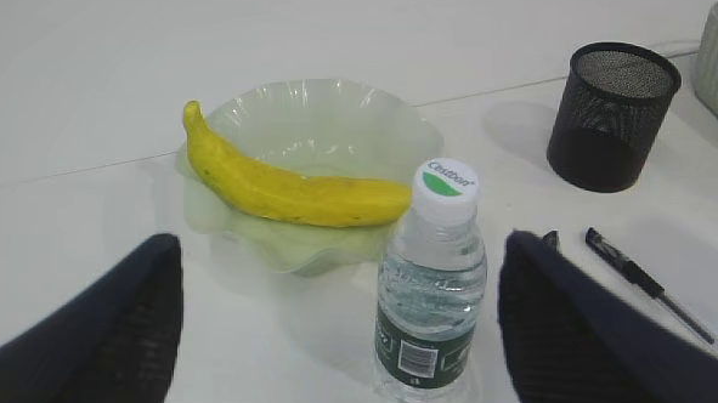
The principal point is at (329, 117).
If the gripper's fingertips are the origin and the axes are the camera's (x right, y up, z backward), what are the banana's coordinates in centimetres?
-3.8, -2.8, -35.9
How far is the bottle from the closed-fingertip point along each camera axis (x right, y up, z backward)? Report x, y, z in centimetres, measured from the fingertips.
4.9, -6.2, -19.2
